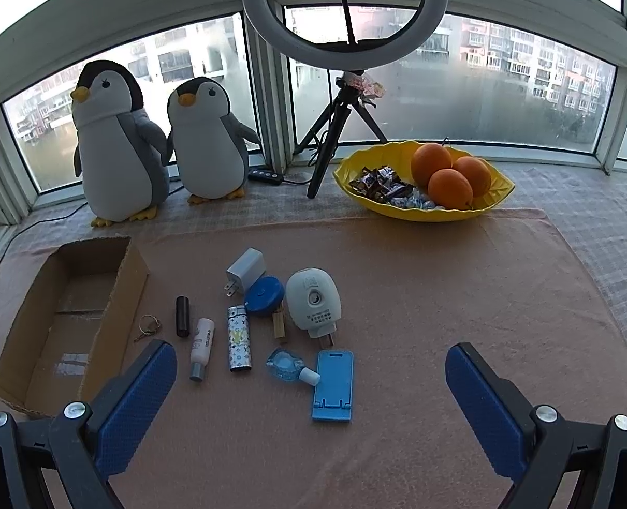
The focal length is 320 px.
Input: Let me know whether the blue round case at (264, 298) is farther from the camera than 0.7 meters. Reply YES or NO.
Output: NO
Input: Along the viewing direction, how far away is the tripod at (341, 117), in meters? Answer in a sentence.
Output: From the viewpoint of this photo, the tripod at (341, 117) is 0.47 meters away.
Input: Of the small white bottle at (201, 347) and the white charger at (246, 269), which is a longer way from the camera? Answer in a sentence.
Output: Between the small white bottle at (201, 347) and the white charger at (246, 269), the object deeper in the scene is the white charger.
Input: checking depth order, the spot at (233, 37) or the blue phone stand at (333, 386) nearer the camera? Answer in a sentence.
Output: Of the spot at (233, 37) and the blue phone stand at (333, 386), the shallower in depth is the blue phone stand at (333, 386).
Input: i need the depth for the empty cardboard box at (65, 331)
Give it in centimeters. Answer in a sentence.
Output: The distance between the lens and the empty cardboard box at (65, 331) is 34 centimeters.
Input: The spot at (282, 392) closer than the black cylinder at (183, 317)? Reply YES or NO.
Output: YES
